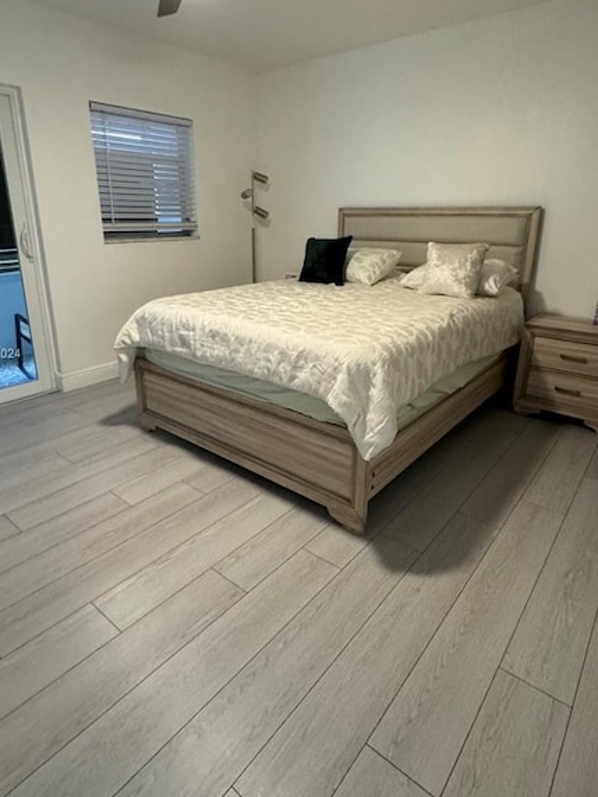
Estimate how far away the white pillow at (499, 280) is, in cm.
300.0
